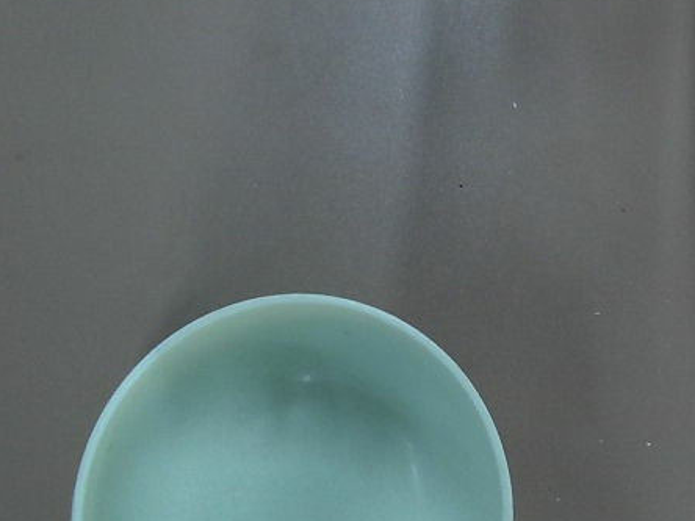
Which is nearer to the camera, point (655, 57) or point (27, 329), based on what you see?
point (27, 329)

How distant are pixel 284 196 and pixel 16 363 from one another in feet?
0.41

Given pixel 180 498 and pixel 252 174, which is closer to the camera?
pixel 180 498

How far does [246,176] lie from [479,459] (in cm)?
15.1

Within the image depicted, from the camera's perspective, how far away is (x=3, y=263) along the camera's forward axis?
0.30 meters

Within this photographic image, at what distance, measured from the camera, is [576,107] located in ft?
1.02

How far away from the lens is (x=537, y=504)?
0.27 metres

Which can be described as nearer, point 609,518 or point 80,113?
point 609,518

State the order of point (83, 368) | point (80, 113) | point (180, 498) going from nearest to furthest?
1. point (180, 498)
2. point (83, 368)
3. point (80, 113)

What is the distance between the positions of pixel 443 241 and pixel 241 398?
0.10 metres

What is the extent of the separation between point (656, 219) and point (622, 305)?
4.1cm

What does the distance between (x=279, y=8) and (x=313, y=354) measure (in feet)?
0.52

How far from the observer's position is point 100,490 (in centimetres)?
23.2

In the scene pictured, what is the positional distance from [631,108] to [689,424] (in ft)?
0.45

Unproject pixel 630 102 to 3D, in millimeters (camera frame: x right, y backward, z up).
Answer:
(123, -311, 69)

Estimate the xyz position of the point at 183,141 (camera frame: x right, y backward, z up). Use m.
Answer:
(-0.068, -0.311, 0.050)

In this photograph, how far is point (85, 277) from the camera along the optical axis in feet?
0.98

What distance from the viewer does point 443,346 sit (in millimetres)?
289

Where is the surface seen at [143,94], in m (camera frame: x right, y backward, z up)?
(-0.086, -0.316, 0.070)

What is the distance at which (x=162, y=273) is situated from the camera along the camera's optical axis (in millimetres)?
298

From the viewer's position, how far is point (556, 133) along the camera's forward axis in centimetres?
30.9

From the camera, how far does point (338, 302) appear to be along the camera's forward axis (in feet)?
0.78

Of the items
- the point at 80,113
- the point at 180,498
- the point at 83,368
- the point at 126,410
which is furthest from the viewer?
the point at 80,113
